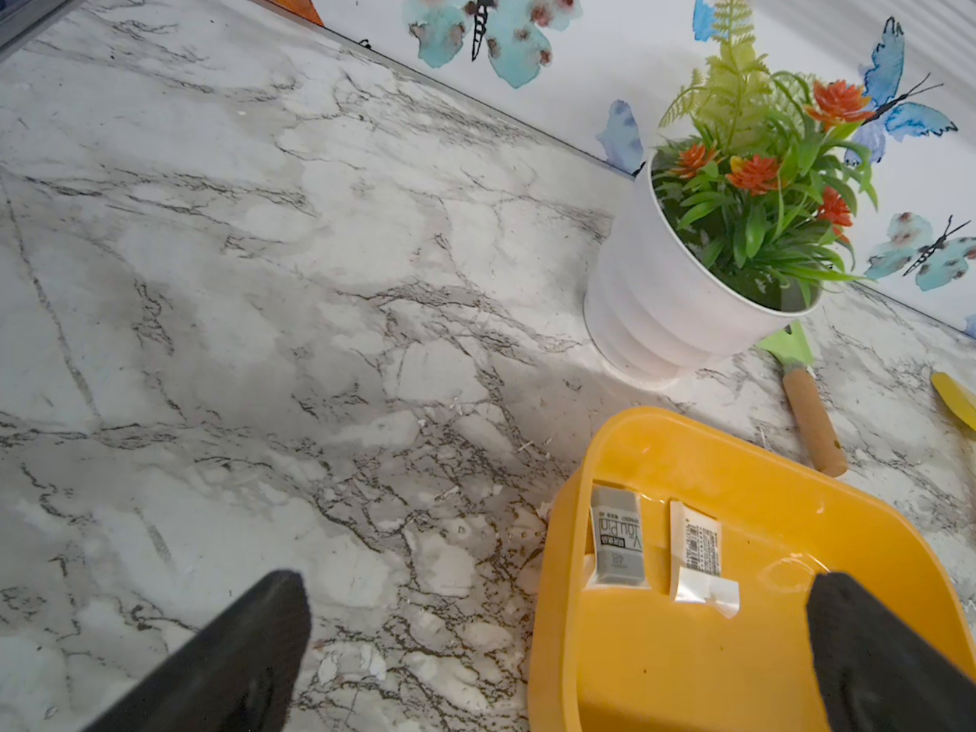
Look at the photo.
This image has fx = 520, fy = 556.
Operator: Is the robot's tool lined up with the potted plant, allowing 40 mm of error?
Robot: no
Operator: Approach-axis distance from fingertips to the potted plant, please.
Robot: About 207 mm along the axis.
